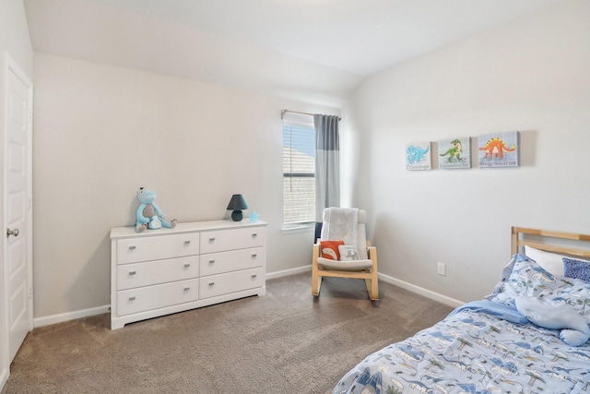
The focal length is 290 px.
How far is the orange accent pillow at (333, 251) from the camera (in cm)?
331.2
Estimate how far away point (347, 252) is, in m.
3.324
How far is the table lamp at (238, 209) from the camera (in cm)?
332.2
